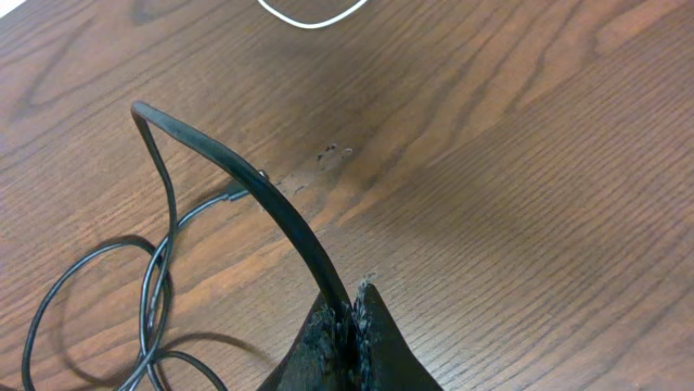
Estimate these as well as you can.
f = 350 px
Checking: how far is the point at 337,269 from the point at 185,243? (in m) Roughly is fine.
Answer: That's roughly 0.12 meters.
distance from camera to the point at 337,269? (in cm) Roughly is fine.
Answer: Depth: 25 centimeters.
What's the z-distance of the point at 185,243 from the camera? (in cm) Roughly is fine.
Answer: About 27 centimeters.
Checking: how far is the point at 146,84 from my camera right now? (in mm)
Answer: It's 299 millimeters away.
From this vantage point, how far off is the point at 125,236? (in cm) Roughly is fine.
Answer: Maybe 28 centimeters.
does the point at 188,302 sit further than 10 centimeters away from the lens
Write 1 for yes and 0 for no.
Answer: 1
